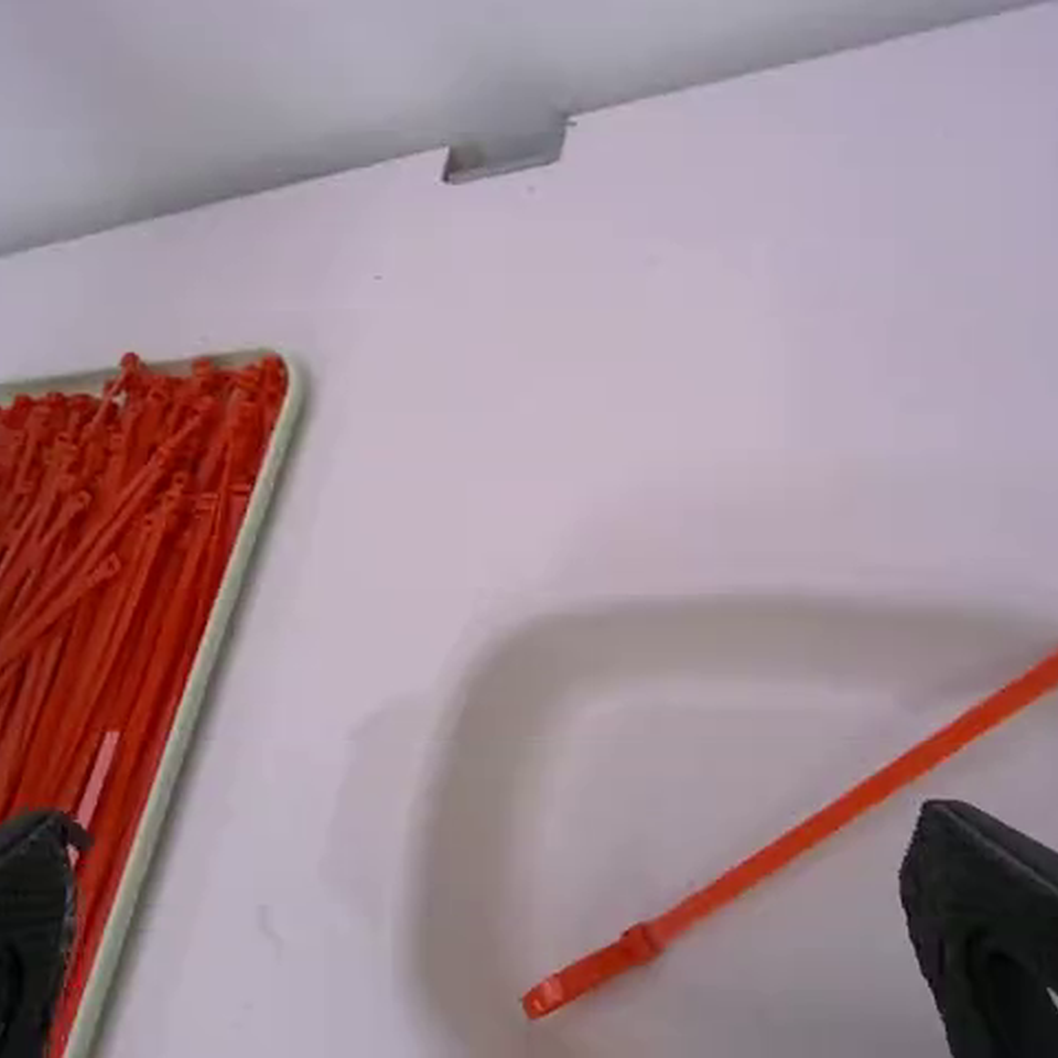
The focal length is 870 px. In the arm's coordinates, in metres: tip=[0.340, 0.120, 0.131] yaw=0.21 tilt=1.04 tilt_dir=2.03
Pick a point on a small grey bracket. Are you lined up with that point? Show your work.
Small grey bracket: pixel (494, 155)
Going straight down, the gripper lands at: (749, 966)
Offset right in the image ≈ -0.071 m
Offset up in the image ≈ 0.378 m
Image right, in the arm's axes = (cos(yaw), sin(yaw)) = (cos(0.21), sin(0.21)) = (0.978, 0.208)
Image up, in the arm's axes = (-sin(yaw), cos(yaw)) = (-0.208, 0.978)
Move = offset right · image right + offset up · image up = -0.071 · (0.978, 0.208) + 0.378 · (-0.208, 0.978) = (-0.148, 0.355) m
Goal = tip + move = (0.340, 0.120) + (-0.148, 0.355) = (0.192, 0.475) m
Distance to move = √((-0.148)² + 0.355²) = 0.385 m
Lined up (within 0.02 m)? 0.385 ≥ 0.02, so no
